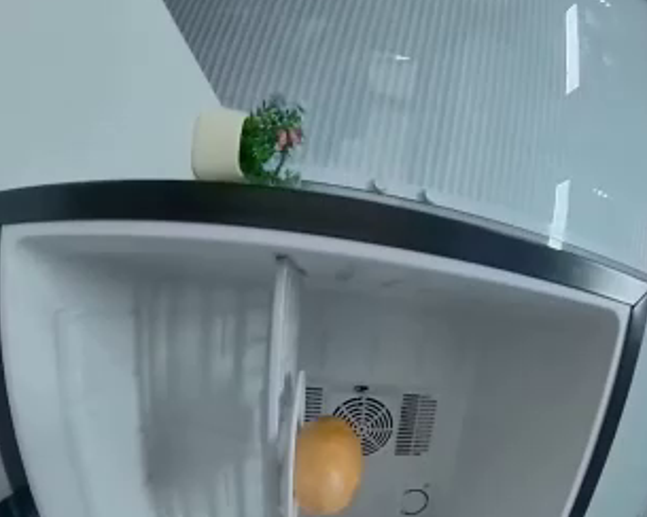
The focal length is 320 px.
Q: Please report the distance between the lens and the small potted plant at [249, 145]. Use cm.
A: About 56.4 cm from the camera.
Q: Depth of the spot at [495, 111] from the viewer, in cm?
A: Approximately 68.9 cm.
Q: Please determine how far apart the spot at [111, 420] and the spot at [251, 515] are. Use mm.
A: My estimate is 226 mm.
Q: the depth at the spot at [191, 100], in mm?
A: 512 mm.
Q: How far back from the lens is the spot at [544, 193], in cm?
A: The spot at [544, 193] sits about 67.1 cm away.
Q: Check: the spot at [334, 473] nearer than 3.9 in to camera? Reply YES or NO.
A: NO
